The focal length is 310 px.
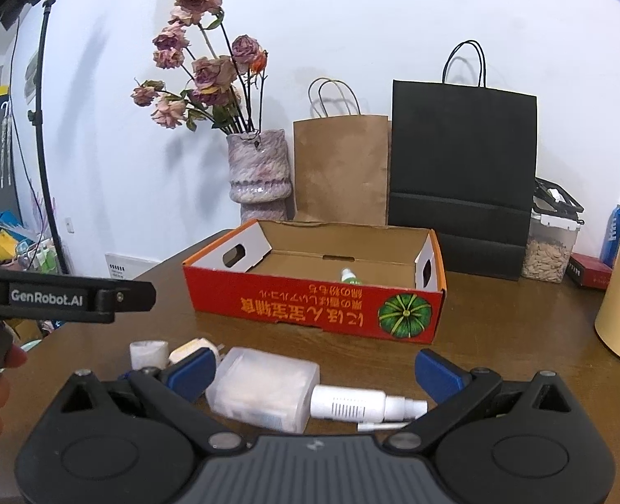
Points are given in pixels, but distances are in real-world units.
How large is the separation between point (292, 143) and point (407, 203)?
0.309 metres

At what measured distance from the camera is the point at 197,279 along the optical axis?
38.3 centimetres

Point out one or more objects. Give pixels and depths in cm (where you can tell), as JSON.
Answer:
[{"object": "tape roll", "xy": [149, 354], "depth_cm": 26.6}, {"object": "white spray bottle", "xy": [365, 406], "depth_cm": 21.7}, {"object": "frosted plastic box", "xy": [266, 387], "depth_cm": 22.5}, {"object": "plug", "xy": [194, 350]}]

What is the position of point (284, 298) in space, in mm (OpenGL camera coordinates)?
(-30, -53, -352)

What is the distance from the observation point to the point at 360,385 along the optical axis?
271mm

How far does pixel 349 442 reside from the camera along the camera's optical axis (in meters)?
0.053

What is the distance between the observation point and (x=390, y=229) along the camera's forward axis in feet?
1.673

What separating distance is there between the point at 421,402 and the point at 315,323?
0.536 feet

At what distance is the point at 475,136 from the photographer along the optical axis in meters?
0.419

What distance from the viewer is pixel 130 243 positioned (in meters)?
1.045

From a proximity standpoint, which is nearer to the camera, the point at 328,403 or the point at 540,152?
the point at 328,403

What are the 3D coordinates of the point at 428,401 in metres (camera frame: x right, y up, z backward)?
(0.109, -0.135, -0.242)

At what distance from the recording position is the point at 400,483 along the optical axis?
0.040 m

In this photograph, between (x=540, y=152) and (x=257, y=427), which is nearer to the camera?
(x=257, y=427)

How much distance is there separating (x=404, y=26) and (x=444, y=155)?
0.302 m

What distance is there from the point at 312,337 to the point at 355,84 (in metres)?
0.504

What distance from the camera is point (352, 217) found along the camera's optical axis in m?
0.582

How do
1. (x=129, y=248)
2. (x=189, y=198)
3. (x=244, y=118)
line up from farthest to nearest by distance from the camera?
(x=129, y=248) → (x=189, y=198) → (x=244, y=118)
